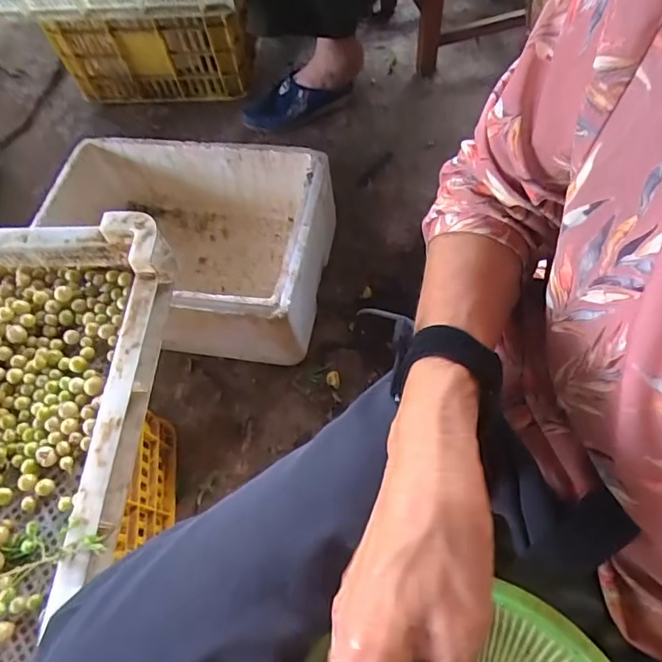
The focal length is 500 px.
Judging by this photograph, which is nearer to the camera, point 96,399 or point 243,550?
point 243,550

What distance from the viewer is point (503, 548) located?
0.321m

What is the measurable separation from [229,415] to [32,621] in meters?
0.446

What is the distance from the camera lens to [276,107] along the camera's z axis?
1.244 meters

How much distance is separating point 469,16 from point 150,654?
4.474 ft

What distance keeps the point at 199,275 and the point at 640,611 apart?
0.819 meters

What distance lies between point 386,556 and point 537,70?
24.5cm

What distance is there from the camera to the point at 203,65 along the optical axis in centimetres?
118.4

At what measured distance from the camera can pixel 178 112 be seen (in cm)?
125.9

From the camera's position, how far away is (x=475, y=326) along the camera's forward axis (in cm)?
26.1

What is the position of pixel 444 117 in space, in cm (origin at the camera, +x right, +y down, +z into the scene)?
(25.9, -48.6, 113.0)

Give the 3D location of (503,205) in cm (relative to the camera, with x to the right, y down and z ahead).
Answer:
(10.4, -7.6, 29.9)

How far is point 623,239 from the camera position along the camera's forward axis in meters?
0.227

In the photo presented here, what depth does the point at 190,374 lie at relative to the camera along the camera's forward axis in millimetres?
856

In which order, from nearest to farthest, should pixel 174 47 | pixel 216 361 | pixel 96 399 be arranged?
pixel 96 399
pixel 216 361
pixel 174 47

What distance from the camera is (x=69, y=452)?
443mm

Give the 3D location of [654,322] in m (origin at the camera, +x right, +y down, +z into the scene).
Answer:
(0.136, -0.004, 0.208)

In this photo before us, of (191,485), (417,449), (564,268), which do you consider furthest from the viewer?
(191,485)

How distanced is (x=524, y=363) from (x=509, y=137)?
5.33 inches

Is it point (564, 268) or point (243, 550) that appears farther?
point (243, 550)

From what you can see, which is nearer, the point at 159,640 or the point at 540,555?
the point at 159,640

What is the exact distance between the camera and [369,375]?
0.827m

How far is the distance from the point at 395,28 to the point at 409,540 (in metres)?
1.523
